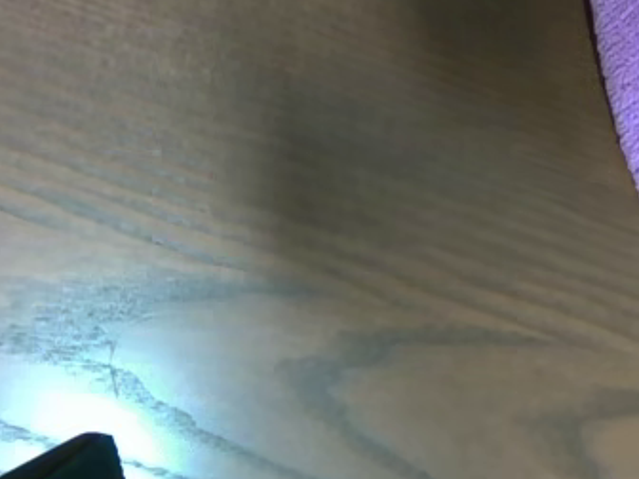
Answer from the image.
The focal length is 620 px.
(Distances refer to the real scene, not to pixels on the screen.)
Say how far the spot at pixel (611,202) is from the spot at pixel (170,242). 0.183 metres
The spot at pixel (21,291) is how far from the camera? 0.235 metres
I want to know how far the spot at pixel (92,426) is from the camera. 0.237 metres
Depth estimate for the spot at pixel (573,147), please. 0.254 metres
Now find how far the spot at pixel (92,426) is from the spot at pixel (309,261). 0.100 metres
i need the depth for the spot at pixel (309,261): 0.244 metres
